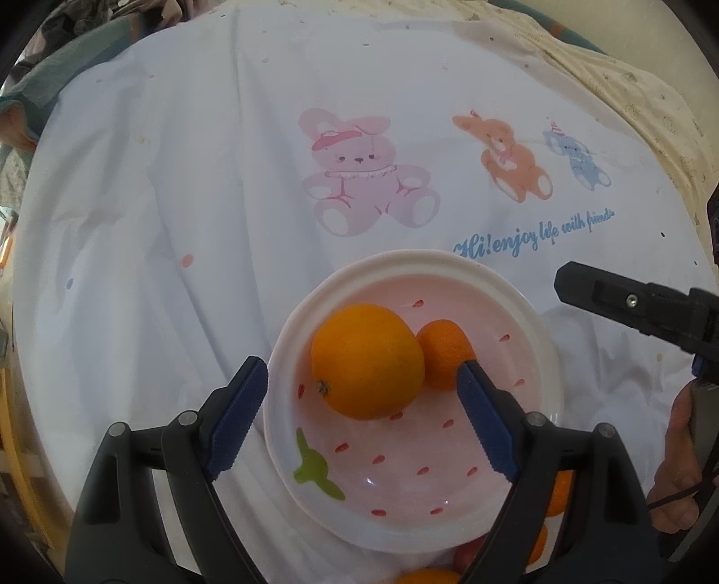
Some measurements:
distance from camera to the spot at pixel 339,137:
23.7 centimeters
depth of the small tangerine @ 443,355:
14.5 centimeters
the spot at pixel 244,191 distance to camera:
19.8 centimeters
